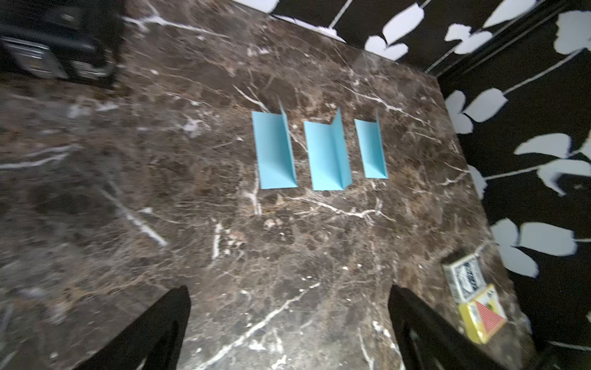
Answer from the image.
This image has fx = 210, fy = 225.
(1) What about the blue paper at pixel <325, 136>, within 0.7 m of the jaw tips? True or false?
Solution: true
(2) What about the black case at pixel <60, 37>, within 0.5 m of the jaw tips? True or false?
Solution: true
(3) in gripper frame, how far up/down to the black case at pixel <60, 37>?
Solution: 0.112 m up
